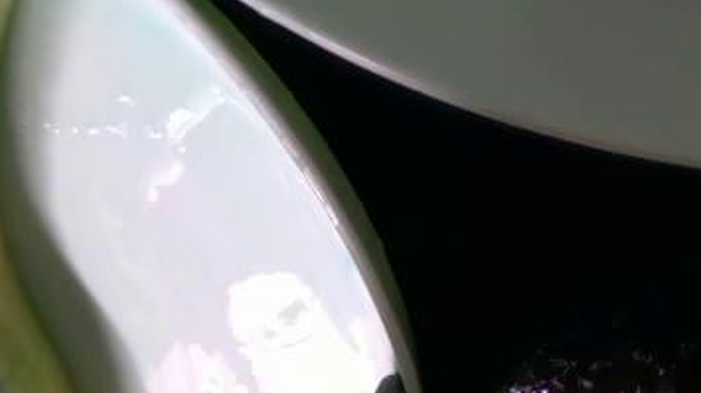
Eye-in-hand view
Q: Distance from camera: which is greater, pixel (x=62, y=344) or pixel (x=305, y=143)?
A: pixel (x=62, y=344)
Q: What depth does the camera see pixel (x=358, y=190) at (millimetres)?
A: approximately 83 mm
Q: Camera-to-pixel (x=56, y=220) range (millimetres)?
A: approximately 99 mm
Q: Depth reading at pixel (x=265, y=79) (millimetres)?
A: approximately 79 mm
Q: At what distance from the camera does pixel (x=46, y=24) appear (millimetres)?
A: approximately 86 mm
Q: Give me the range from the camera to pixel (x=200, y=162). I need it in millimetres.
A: approximately 85 mm
